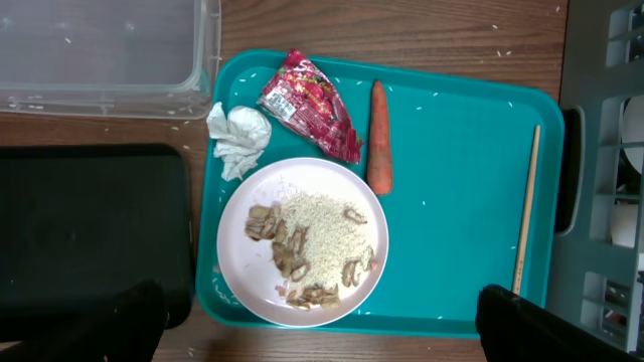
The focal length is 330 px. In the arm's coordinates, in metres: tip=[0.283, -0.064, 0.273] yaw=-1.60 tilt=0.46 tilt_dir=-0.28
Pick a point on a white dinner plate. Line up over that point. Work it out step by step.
White dinner plate: at (307, 175)
Where the gripper would land: (291, 210)
Gap right in the image ~ 0.017 m
Gap up in the image ~ 0.039 m
Image right, in the arm's axes = (cos(yaw), sin(yaw)) = (cos(-1.60), sin(-1.60)) = (-0.029, -1.000)
Image up, in the arm's axes = (-sin(yaw), cos(yaw)) = (1.000, -0.029)
Move = gap right * image right + gap up * image up = 0.017 * (-0.029, -1.000) + 0.039 * (1.000, -0.029) = (0.039, -0.018) m
New position = tip + move = (0.283, -0.064) + (0.039, -0.018) = (0.322, -0.082) m
Distance to move = sqrt(0.039**2 + (-0.018)**2) = 0.043 m
Lined up before the move (within 0.02 m)? 0.043 >= 0.02, so no
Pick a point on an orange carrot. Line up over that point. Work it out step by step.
Orange carrot: at (378, 166)
Where the gripper would land: (291, 210)
Gap right in the image ~ 0.094 m
Gap up in the image ~ 0.049 m
Image right, in the arm's axes = (cos(yaw), sin(yaw)) = (cos(-1.60), sin(-1.60)) = (-0.029, -1.000)
Image up, in the arm's axes = (-sin(yaw), cos(yaw)) = (1.000, -0.029)
Move = gap right * image right + gap up * image up = 0.094 * (-0.029, -1.000) + 0.049 * (1.000, -0.029) = (0.046, -0.095) m
New position = tip + move = (0.283, -0.064) + (0.046, -0.095) = (0.329, -0.159) m
Distance to move = sqrt(0.046**2 + (-0.095)**2) = 0.106 m
Lined up before the move (within 0.02 m)? 0.106 >= 0.02, so no
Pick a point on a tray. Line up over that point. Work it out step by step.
Tray: at (464, 120)
Where the gripper would land: (291, 210)
Gap right in the image ~ 0.206 m
Gap up in the image ~ 0.107 m
Image right, in the arm's axes = (cos(yaw), sin(yaw)) = (cos(-1.60), sin(-1.60)) = (-0.029, -1.000)
Image up, in the arm's axes = (-sin(yaw), cos(yaw)) = (1.000, -0.029)
Move = gap right * image right + gap up * image up = 0.206 * (-0.029, -1.000) + 0.107 * (1.000, -0.029) = (0.101, -0.209) m
New position = tip + move = (0.283, -0.064) + (0.101, -0.209) = (0.384, -0.273) m
Distance to move = sqrt(0.101**2 + (-0.209)**2) = 0.232 m
Lined up before the move (within 0.02 m)? 0.232 >= 0.02, so no
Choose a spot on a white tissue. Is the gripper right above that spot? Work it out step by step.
White tissue: at (239, 134)
Where the gripper would land: (291, 210)
Gap right in the image ~ -0.053 m
Gap up in the image ~ 0.080 m
Image right, in the arm's axes = (cos(yaw), sin(yaw)) = (cos(-1.60), sin(-1.60)) = (-0.029, -1.000)
Image up, in the arm's axes = (-sin(yaw), cos(yaw)) = (1.000, -0.029)
Move = gap right * image right + gap up * image up = -0.053 * (-0.029, -1.000) + 0.080 * (1.000, -0.029) = (0.082, 0.051) m
New position = tip + move = (0.283, -0.064) + (0.082, 0.051) = (0.365, -0.013) m
Distance to move = sqrt(0.082**2 + 0.051**2) = 0.097 m
Lined up (within 0.02 m)? 0.097 >= 0.02, so no
